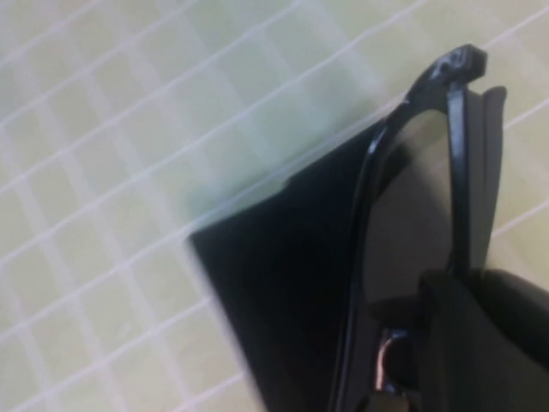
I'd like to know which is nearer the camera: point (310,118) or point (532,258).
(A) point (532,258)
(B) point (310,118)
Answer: (A)
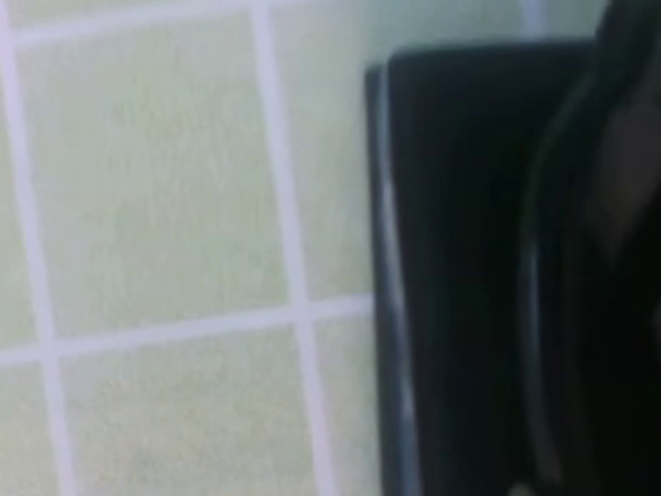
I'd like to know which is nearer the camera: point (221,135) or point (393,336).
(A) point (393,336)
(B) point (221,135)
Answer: (A)
